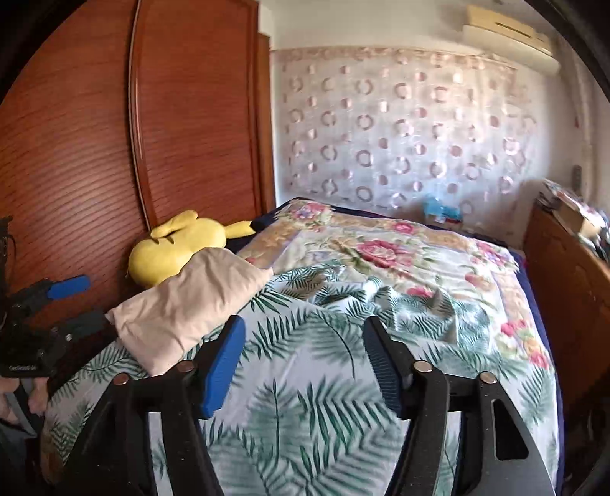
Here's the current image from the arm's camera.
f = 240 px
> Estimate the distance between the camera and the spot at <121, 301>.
712 mm
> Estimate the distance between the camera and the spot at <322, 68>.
1650 mm
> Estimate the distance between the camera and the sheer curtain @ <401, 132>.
1639 mm
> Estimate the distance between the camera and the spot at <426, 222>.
1663 mm
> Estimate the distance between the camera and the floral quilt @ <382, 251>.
1092 mm
